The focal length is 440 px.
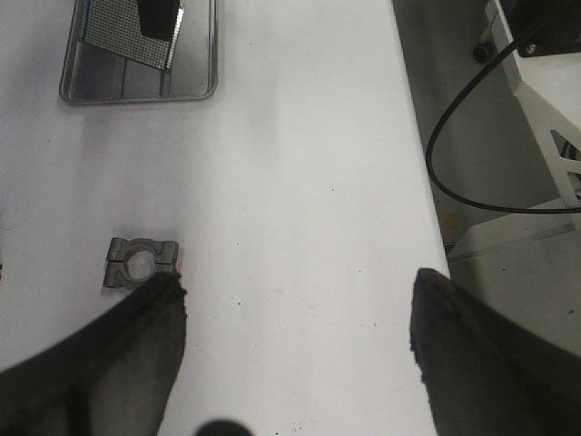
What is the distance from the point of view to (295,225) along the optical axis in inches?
14.41

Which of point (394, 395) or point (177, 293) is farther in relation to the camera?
point (394, 395)

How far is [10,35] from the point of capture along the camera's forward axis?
0.451m

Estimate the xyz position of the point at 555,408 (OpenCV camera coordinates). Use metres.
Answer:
(0.037, 0.029, 0.062)

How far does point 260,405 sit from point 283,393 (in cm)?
1.8

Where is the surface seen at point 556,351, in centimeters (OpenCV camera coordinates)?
(4.4, 2.5, 7.4)

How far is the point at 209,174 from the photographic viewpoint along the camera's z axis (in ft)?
1.267

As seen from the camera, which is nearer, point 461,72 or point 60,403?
point 60,403

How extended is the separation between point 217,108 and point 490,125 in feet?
3.485

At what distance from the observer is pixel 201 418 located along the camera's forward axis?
0.312m

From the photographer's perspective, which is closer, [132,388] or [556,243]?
[132,388]

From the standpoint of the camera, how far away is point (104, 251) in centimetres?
36.0

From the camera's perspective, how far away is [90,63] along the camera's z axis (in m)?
0.432

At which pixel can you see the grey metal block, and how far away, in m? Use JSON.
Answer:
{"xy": [141, 260], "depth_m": 0.352}

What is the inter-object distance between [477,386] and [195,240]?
30.2 cm

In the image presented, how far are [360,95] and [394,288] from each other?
0.180 meters

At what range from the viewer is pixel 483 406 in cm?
8.0

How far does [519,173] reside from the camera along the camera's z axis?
1.197 m
